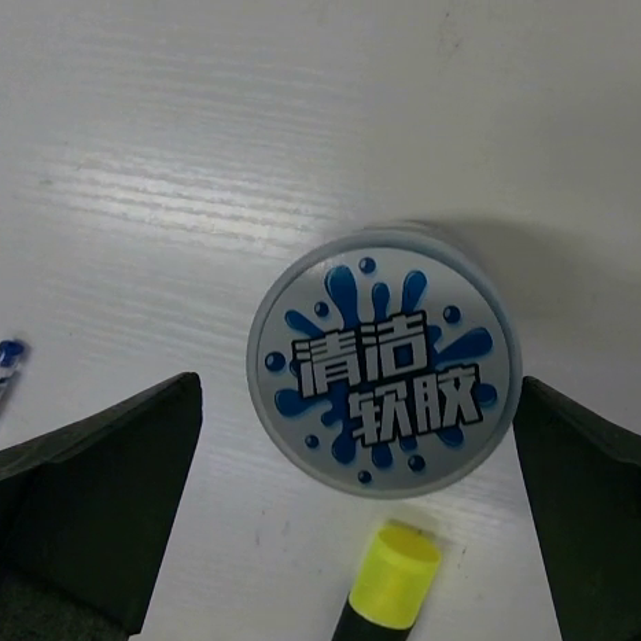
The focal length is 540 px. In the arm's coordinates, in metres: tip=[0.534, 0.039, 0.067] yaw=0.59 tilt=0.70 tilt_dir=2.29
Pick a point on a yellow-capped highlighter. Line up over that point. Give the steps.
Yellow-capped highlighter: at (393, 584)
Going straight down, the gripper lands at: (354, 387)
Gap right in the image ~ 0.008 m
Gap up in the image ~ -0.085 m
Image right, in the arm's axes = (cos(yaw), sin(yaw)) = (cos(0.59), sin(0.59)) = (0.831, 0.556)
Image up, in the arm's axes = (-sin(yaw), cos(yaw)) = (-0.556, 0.831)
Move = gap right * image right + gap up * image up = 0.008 * (0.831, 0.556) + (-0.085) * (-0.556, 0.831) = (0.054, -0.066) m
New position = tip + move = (0.534, 0.039) + (0.054, -0.066) = (0.588, -0.027) m
Distance to move = sqrt(0.054**2 + (-0.066)**2) = 0.085 m
Lined up before moving (within 0.02 m)? 0.085 >= 0.02, so no
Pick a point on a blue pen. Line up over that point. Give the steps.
Blue pen: at (2, 364)
Going straight down, the gripper lands at: (354, 387)
Gap right in the image ~ -0.145 m
Gap up in the image ~ -0.009 m (measured parallel to the ground, though from here the point appears above the landing spot)
Image right, in the arm's axes = (cos(yaw), sin(yaw)) = (cos(0.59), sin(0.59)) = (0.831, 0.556)
Image up, in the arm's axes = (-sin(yaw), cos(yaw)) = (-0.556, 0.831)
Move = gap right * image right + gap up * image up = -0.145 * (0.831, 0.556) + (-0.009) * (-0.556, 0.831) = (-0.115, -0.088) m
New position = tip + move = (0.534, 0.039) + (-0.115, -0.088) = (0.419, -0.049) m
Distance to move = sqrt((-0.115)**2 + (-0.088)**2) = 0.145 m
Lined up before moving (within 0.02 m)? 0.145 >= 0.02, so no
